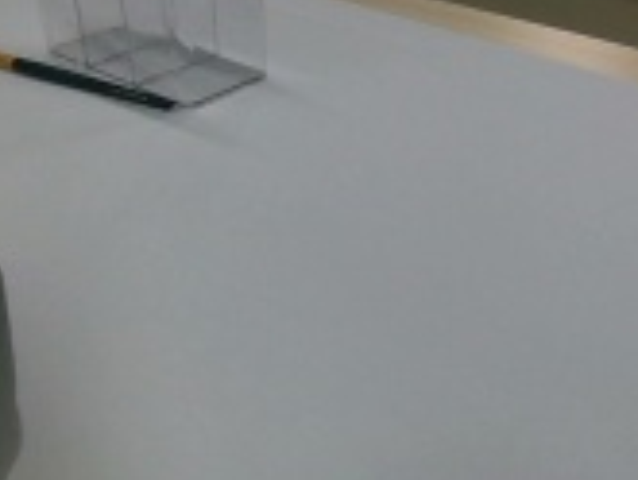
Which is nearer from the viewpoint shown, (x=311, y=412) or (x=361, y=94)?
(x=311, y=412)

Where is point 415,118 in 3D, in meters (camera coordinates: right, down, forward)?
(0.047, -0.058, 0.402)

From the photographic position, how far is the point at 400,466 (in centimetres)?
22.3

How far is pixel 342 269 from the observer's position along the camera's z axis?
300 mm

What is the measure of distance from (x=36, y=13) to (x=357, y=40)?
0.694 ft

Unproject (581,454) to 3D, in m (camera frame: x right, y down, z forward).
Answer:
(0.071, 0.058, 0.223)

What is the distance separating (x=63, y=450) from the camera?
0.759 feet

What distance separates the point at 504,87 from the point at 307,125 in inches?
4.29

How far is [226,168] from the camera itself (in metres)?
0.36

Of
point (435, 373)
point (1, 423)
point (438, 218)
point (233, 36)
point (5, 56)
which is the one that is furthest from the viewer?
point (5, 56)

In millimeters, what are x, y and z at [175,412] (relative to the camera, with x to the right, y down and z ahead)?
(-41, 50, 243)

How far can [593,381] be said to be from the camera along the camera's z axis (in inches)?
9.74

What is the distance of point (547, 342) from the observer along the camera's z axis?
263mm

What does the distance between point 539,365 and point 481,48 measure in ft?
0.88

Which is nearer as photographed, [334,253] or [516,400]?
[516,400]

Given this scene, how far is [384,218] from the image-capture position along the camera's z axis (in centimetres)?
32.7

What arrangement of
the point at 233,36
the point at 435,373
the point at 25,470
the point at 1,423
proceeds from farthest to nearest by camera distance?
the point at 233,36 > the point at 435,373 > the point at 25,470 > the point at 1,423

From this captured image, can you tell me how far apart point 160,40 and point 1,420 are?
13.42 inches

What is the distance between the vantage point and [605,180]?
1.141ft

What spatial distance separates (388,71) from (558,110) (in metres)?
0.09

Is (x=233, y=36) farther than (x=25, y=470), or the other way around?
(x=233, y=36)

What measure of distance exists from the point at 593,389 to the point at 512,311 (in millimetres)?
42

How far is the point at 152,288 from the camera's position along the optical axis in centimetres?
29.4
